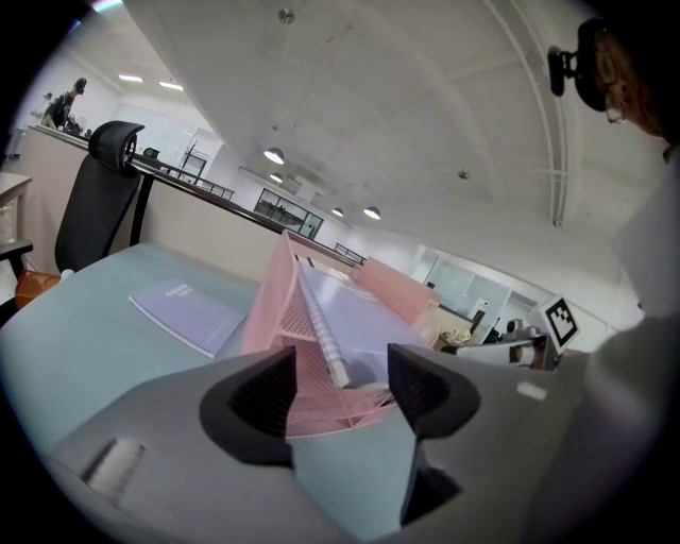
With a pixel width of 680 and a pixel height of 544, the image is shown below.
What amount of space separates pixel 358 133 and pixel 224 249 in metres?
3.855

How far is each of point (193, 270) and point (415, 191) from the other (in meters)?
4.963

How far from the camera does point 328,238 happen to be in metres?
6.131

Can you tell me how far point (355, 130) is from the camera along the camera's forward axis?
2826 mm

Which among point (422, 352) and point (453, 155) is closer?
point (422, 352)

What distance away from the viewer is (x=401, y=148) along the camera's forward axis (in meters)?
2.812

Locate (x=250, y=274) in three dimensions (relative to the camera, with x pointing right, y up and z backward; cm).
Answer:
(-39.5, -2.4, -62.7)

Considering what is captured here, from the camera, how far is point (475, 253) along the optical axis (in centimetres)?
290.4

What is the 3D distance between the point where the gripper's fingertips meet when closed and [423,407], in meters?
0.063

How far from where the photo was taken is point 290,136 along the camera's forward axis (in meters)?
3.692

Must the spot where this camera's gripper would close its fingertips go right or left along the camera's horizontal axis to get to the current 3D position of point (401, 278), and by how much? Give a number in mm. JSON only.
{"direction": "right", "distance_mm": 125}

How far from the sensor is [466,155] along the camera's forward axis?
6.796 feet

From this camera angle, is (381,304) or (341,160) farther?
(341,160)

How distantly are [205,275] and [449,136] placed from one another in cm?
357.0

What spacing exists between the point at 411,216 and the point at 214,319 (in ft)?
16.835

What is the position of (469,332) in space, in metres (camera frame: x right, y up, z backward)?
(1.712, -0.853, -1.743)

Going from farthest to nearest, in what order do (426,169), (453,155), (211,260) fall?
(426,169), (453,155), (211,260)

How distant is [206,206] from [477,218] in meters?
4.502

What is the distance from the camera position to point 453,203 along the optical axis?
347.9 cm

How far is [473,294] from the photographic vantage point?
4.081 meters

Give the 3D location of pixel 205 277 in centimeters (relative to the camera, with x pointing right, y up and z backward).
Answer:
(-47.8, -3.0, -45.7)

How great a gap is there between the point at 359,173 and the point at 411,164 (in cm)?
180.1

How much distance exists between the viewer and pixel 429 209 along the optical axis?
4.019 meters

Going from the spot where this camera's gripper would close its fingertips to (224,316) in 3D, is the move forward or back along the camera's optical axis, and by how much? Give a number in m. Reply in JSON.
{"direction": "forward", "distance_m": 0.259}

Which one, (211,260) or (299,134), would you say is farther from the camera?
(299,134)

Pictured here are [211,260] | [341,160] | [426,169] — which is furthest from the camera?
[341,160]

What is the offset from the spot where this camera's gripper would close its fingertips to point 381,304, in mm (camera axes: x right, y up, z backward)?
(80, -25, -235)
